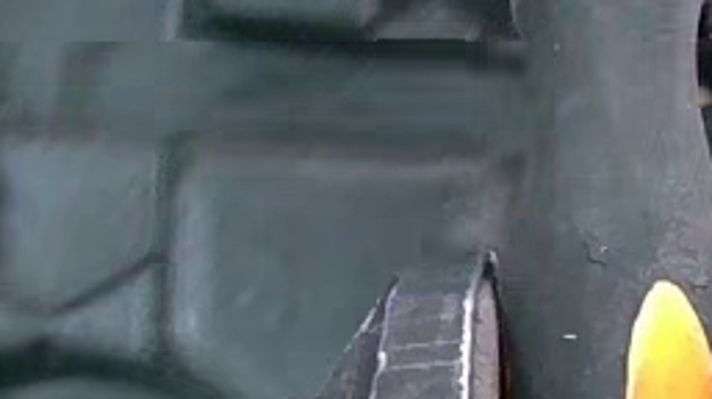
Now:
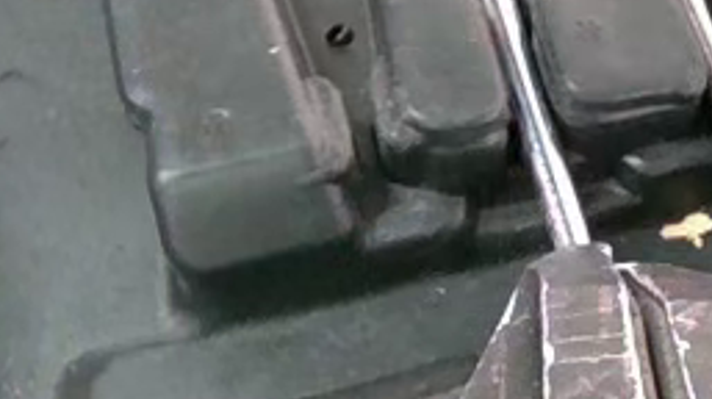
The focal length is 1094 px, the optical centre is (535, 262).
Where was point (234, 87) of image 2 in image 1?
out of view
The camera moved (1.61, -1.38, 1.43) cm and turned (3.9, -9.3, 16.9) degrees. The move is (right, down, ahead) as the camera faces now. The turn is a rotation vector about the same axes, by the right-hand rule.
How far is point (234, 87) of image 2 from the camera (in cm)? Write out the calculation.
Match in image 1: out of view, so can't triangulate
Depth ≈ 12.6 cm
